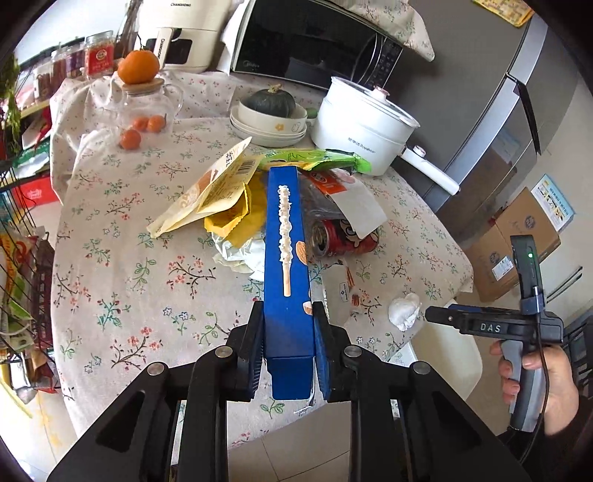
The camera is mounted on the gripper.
**Question:** Camera-to-long blue snack box seen at (285, 267) range?
**Answer:** 12.8 cm

**Question:** Determine whether the white pot seen at (363, 125) is positioned at a distance of less than 20 cm from the camera. (yes/no)
**Answer:** no

**Question:** So how far away from us is the squash seen at (270, 102) in this picture?
**Answer:** 39.8 cm

**Question:** If you measured straight from the long blue snack box seen at (285, 267) to the squash seen at (270, 102) with a ruler, what would you get?
**Answer:** 41.6 cm

**Question:** From where the camera sits, does the spot at (103, 250) lie nearer than the spot at (118, 217)? (yes/no)
**Answer:** yes

